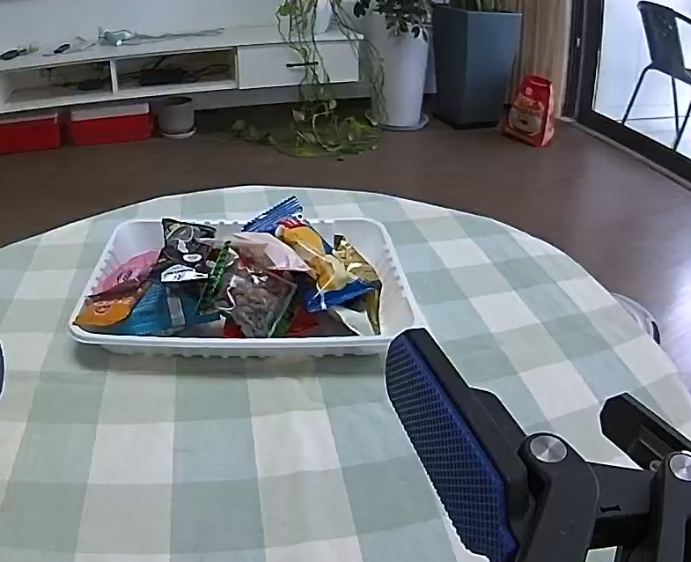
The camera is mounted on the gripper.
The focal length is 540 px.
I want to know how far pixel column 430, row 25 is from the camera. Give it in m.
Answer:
The camera is 2.374 metres from pixel column 430, row 25.
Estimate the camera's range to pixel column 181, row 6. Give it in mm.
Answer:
It's 2117 millimetres away.
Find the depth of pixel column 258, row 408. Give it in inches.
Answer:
Somewhere near 15.0 inches.
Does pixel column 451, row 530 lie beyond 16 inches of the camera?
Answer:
no
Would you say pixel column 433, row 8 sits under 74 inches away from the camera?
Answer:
no
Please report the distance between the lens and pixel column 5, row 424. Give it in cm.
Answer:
Looks like 33.0 centimetres.
